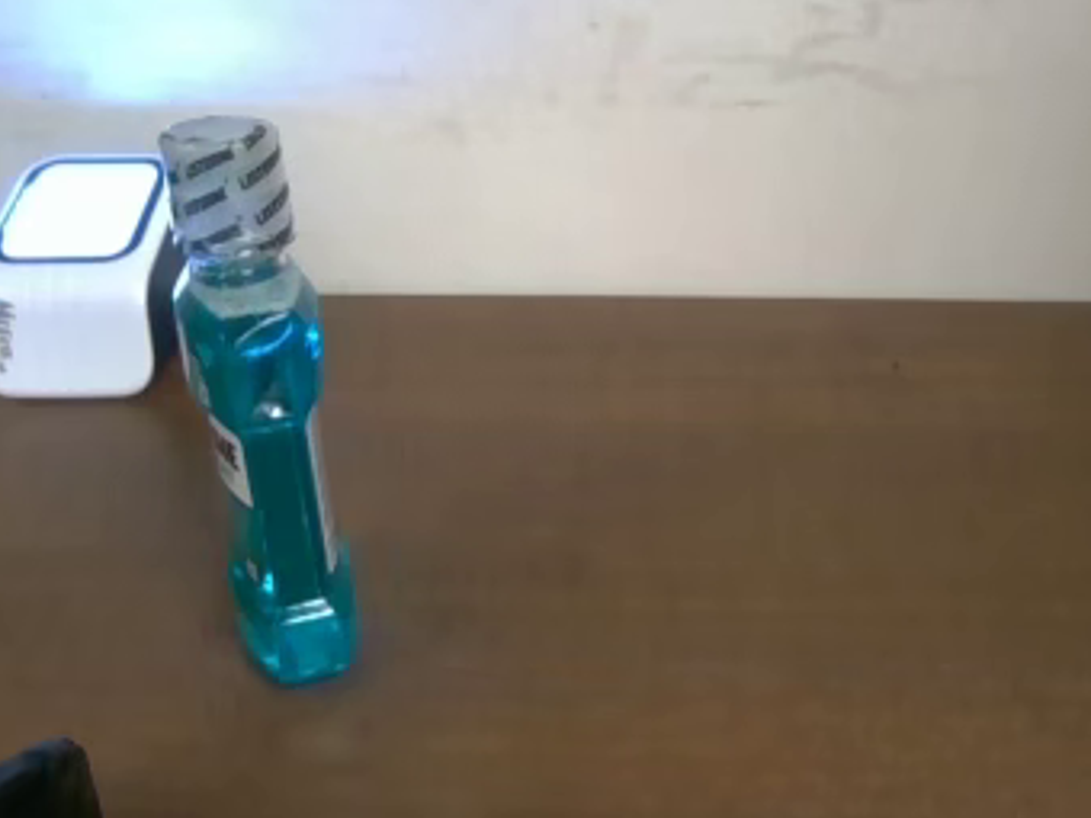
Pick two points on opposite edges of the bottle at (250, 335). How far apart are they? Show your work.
Physical size ≈ 17.6 cm
Opposite edges: (217, 116), (304, 680)
Apparent size = √((304 - 217)² + (680 - 116)²) = 571 px
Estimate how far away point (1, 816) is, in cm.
8.0
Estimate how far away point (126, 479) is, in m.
0.451
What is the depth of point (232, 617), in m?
0.372
